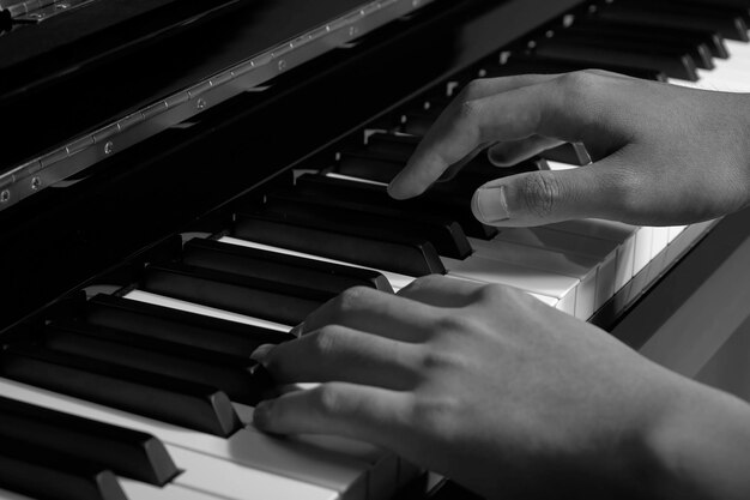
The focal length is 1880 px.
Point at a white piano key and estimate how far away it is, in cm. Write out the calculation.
Pixel: (306, 255)
Endpoints: (219, 239), (411, 279)
Span in pixels = sqrt((411 - 219)^2 + (279 - 239)^2) = 196 px
True span ≈ 7.9 cm
Distance from the camera = focal length * true span / span in pixels = 1880 * 7.9 / 196 = 75.8 cm
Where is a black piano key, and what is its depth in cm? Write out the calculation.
Pixel: (159, 360)
Endpoints: (44, 331), (267, 389)
Span in pixels = sqrt((267 - 44)^2 + (389 - 331)^2) = 230 px
True span ≈ 8.3 cm
Distance from the camera = focal length * true span / span in pixels = 1880 * 8.3 / 230 = 67.8 cm
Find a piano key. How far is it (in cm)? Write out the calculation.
Pixel: (392, 277)
Endpoints: (222, 239), (557, 303)
Span in pixels = sqrt((557 - 222)^2 + (303 - 239)^2) = 341 px
True span ≈ 13.7 cm
Distance from the camera = focal length * true span / span in pixels = 1880 * 13.7 / 341 = 75.5 cm
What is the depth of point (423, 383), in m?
0.64
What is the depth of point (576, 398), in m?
0.64
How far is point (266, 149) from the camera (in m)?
0.82
